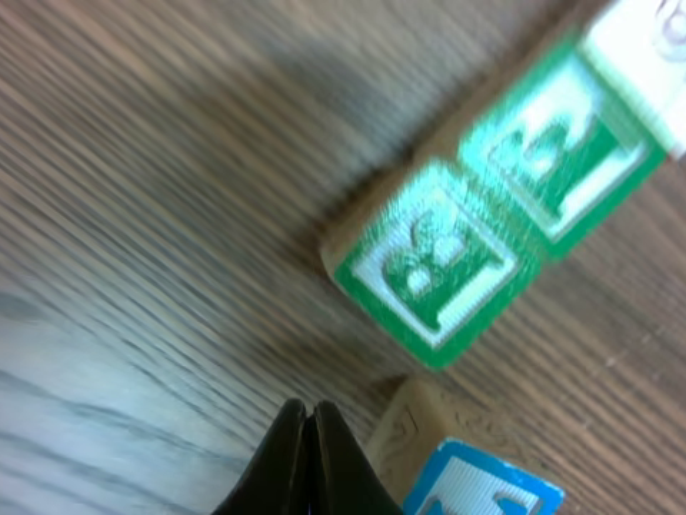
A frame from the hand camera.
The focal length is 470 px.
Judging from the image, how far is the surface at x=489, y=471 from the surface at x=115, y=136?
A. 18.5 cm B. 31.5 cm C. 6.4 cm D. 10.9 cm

D

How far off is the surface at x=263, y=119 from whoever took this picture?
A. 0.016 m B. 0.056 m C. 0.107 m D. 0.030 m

C

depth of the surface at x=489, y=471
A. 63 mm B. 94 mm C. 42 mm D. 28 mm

B

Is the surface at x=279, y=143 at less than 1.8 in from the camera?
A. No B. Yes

A

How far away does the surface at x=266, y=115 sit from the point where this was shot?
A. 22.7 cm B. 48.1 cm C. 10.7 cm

C

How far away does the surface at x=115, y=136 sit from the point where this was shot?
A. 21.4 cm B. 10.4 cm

B

